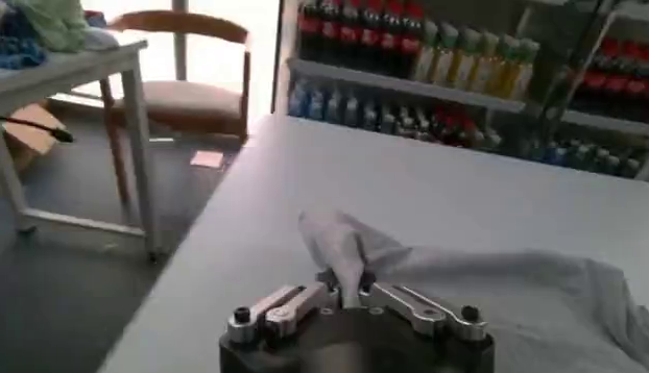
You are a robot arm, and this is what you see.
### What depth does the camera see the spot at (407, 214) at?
I'd estimate 390 mm.

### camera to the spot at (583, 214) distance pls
460 mm, roughly.

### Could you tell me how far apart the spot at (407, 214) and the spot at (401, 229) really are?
Looks like 34 mm.

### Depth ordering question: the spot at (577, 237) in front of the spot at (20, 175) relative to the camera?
yep

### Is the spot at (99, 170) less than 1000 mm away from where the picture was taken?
nope

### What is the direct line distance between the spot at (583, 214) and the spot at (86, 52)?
I'd say 942 mm.

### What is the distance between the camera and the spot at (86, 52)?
719 mm, roughly.

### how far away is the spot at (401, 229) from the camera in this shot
Somewhere near 363 mm.

